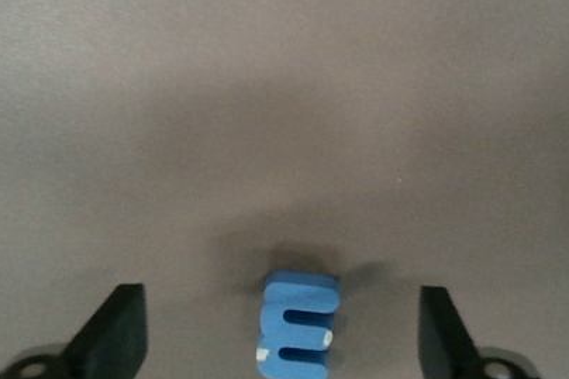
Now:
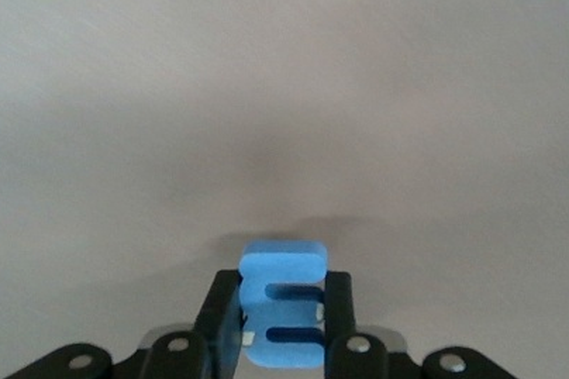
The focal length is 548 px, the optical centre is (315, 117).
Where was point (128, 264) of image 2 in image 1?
[18, 174]
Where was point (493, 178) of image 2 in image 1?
[385, 61]
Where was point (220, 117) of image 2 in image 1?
[97, 12]
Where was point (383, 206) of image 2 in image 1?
[274, 97]
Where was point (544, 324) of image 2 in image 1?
[450, 213]
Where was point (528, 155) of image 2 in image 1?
[420, 35]
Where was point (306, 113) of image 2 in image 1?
[185, 2]
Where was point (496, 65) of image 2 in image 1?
out of view
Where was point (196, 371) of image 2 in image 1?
on the gripper
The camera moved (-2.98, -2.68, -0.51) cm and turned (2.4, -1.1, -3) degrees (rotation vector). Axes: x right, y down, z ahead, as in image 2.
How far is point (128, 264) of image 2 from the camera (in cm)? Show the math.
Match in image 1: (18, 174)
Lens distortion: small
Without the rotation = (18, 174) rotated by (-2.4, 1.1, 3) degrees = (27, 181)
Parallax in x = 27 - 128 = -101 px
Pixels from centre = 27 - 315 = -288 px
Depth = (focal length * move right - pixels from centre * move ahead) / parallax = (548 * (-2.98) - (-288) * (-0.51)) / (-101) = (-1633.04 - 146.88) / (-101) = -1779.92 / (-101) = 17.6 cm
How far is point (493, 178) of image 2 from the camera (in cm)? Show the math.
Match in image 1: (385, 61)
Lens distortion: small
Without the rotation = (385, 61) rotated by (-2.4, 1.1, 3) degrees = (398, 88)
Parallax in x = 398 - 493 = -95 px
Pixels from centre = 398 - 315 = 83 px
Depth = (focal length * move right - pixels from centre * move ahead) / parallax = (548 * (-2.98) - 83 * (-0.51)) / (-95) = (-1633.04 - (-42.33)) / (-95) = -1590.71 / (-95) = 16.7 cm
